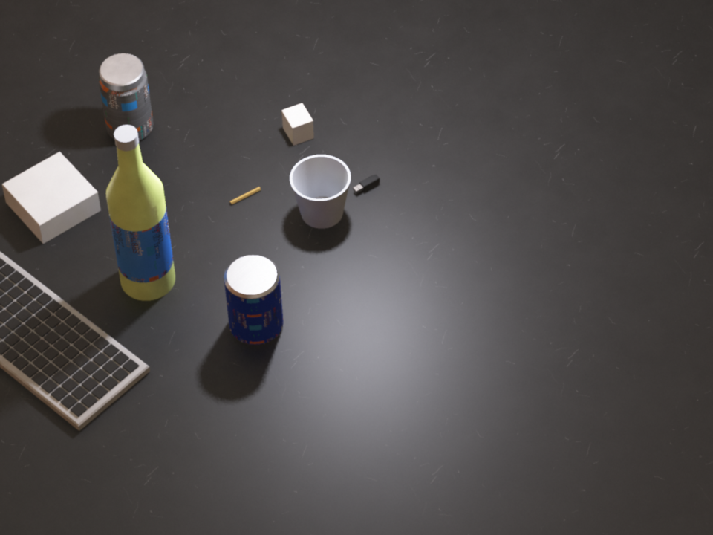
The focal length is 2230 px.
[request] Please tell me the depth of the spot at pixel (28, 172) as seen from the camera.
[A] 2.25 meters [B] 3.17 meters
[reply] B
[request] Could you check if the block seen at (298, 124) is closer to the camera than 2 meters?
[A] No [B] Yes
[reply] A
[request] The can seen at (254, 299) and the spot at pixel (463, 1): which is further from the camera?
[A] the can seen at (254, 299) [B] the spot at pixel (463, 1)
[reply] B
[request] For this image, determine the depth of the box seen at (51, 197).
[A] 0.72 meters [B] 3.14 meters [C] 6.55 meters [D] 1.50 meters
[reply] B
[request] How far is the bottle seen at (139, 223) from where the picture was taken?
[A] 0.87 meters [B] 1.96 meters [C] 2.94 meters [D] 1.30 meters
[reply] C
